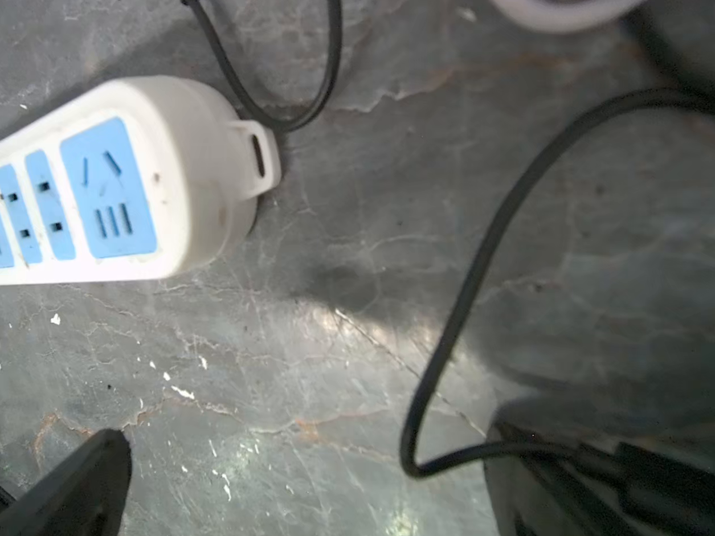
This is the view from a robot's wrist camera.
Q1. Compute the left/right, up/down and forward/back components of the move to the white power strip at (122, 188), in the hand frame. I need it in centimeters.
A1. left 5.1; up 5.1; forward 3.4

